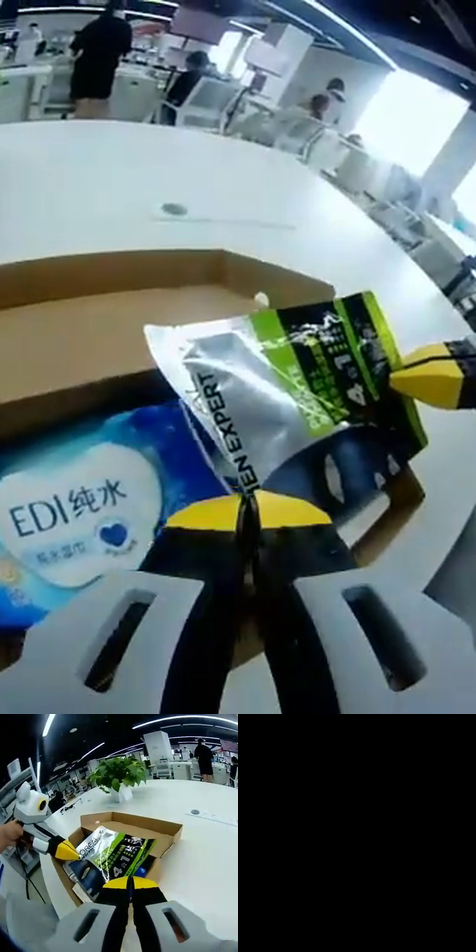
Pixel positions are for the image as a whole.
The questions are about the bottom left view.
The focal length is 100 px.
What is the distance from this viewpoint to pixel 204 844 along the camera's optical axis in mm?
228

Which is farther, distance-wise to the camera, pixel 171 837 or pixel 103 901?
pixel 171 837

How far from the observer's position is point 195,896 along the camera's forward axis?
14.5 cm

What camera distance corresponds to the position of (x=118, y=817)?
426 millimetres

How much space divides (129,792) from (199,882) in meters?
0.634

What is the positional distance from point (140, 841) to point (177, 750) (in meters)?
6.301

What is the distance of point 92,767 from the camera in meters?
5.535

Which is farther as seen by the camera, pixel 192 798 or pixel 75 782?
pixel 75 782

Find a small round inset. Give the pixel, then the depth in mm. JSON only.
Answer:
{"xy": [195, 812], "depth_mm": 348}

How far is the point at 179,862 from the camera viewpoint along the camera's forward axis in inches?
8.85

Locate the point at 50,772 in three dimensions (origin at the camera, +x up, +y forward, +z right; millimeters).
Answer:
(3493, 4400, -4179)

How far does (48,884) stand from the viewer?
0.305 m

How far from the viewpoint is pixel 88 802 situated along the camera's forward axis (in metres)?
0.976

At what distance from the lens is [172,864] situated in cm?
22.9

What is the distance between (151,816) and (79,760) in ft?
21.801

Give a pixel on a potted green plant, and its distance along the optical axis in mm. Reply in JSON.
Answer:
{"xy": [117, 771], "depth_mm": 512}

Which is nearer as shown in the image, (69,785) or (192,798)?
(192,798)

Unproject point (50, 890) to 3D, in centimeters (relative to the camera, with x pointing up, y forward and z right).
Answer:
(-20.8, 28.1, -25.7)

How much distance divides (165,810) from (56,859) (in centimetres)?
49.0

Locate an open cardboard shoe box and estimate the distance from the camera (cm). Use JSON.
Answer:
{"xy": [135, 820], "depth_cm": 37.1}
